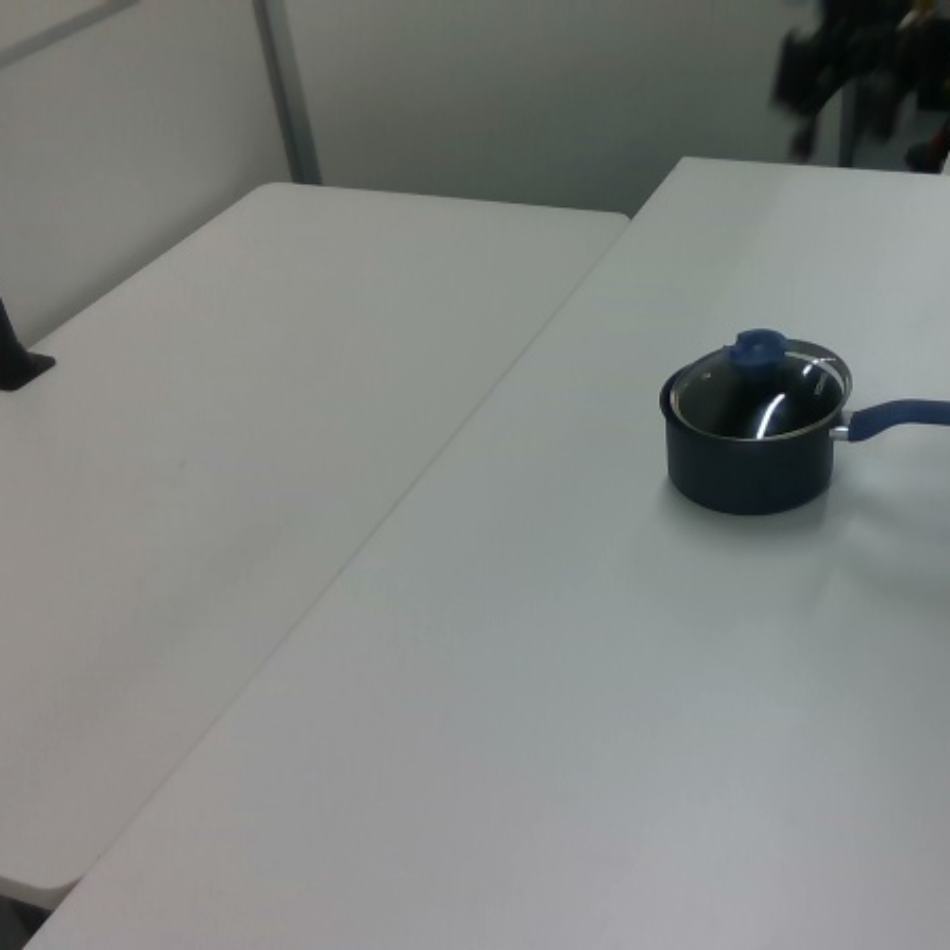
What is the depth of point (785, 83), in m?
1.055
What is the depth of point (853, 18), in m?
1.019
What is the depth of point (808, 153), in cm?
108.6
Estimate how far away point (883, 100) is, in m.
1.119
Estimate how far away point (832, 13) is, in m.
1.027
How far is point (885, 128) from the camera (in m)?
1.127
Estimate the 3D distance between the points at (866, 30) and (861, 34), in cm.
0.5
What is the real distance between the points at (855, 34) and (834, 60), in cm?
2.6
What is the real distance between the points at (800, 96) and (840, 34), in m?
0.057
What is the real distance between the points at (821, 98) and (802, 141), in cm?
3.8
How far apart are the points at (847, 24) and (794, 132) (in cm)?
9.4
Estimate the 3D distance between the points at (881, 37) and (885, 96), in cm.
6.5
